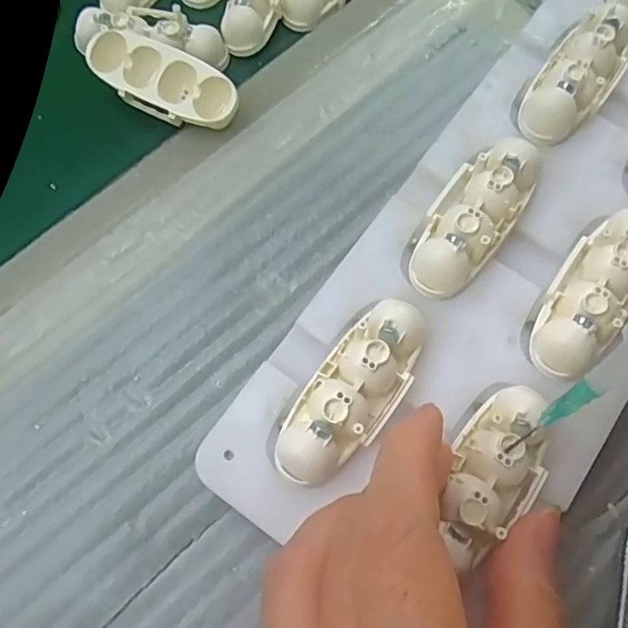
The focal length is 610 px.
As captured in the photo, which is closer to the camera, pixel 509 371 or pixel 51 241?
pixel 509 371

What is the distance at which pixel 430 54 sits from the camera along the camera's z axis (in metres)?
0.260

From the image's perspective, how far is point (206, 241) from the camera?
0.226 meters

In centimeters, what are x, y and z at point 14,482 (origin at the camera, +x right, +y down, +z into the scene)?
(-9.5, 5.3, 19.4)

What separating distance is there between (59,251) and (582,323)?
0.601 feet

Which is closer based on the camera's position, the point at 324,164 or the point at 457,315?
the point at 457,315

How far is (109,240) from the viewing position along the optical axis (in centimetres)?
22.7

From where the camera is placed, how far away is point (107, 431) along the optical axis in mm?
200

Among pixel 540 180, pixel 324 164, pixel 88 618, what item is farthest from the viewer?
pixel 324 164

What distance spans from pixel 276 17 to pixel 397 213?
0.375ft

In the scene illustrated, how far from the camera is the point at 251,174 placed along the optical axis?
23.6 cm

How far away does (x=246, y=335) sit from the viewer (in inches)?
8.48

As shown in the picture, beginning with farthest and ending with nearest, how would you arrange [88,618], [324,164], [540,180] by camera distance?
[324,164] → [540,180] → [88,618]

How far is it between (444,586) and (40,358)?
154 millimetres

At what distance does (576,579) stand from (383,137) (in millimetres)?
172

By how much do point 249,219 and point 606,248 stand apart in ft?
0.406

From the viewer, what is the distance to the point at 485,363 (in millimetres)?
196

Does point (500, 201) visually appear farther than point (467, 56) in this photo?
No

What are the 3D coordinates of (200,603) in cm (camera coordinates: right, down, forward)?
(-3.5, 8.8, 18.6)

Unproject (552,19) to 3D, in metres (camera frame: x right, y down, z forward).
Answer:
(0.094, -0.116, 0.241)

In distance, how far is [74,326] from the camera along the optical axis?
0.703 feet

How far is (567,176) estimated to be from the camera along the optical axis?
216 mm

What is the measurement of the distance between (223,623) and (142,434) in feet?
0.208
